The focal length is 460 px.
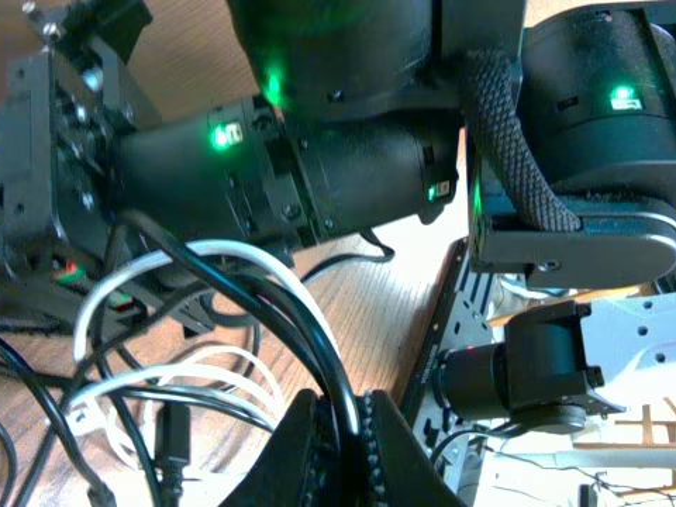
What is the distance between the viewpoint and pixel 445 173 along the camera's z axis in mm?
139

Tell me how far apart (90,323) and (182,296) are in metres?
0.03

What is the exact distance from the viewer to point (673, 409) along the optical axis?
254.7 cm

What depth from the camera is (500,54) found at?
10.0cm

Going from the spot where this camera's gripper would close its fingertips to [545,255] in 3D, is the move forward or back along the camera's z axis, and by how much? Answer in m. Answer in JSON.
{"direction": "forward", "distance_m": 0.026}

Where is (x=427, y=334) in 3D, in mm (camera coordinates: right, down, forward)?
(90, 82, 461)

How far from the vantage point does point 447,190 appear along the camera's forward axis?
143 mm

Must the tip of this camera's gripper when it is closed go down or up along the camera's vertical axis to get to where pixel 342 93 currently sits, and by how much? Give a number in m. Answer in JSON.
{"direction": "up", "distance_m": 0.070}

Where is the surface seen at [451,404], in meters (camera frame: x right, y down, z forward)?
(0.099, 0.132, 0.395)

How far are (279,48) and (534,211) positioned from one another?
72 mm

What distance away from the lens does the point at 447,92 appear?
0.11 m

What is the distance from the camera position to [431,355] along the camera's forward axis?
0.42 metres

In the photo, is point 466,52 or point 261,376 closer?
point 466,52

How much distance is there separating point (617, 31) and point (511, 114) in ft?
0.18

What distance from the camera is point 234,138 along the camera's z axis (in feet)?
0.44

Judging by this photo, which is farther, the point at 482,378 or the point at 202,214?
the point at 482,378

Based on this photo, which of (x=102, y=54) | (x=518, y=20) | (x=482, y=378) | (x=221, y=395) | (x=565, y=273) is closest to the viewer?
(x=518, y=20)

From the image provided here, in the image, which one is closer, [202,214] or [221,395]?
[202,214]

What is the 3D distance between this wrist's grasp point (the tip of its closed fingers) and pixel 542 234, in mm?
68

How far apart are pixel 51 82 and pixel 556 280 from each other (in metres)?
0.15

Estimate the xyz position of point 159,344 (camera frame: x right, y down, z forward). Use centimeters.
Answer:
(-11.1, 5.7, 28.7)

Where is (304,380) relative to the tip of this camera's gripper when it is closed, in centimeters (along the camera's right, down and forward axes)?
(-2.6, 6.4, 25.5)

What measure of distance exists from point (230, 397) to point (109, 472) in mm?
73

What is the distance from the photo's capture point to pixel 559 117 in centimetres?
12.3

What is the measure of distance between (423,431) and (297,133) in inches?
12.60

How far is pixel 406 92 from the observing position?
4.26 inches

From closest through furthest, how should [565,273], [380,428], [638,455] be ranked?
[380,428]
[565,273]
[638,455]
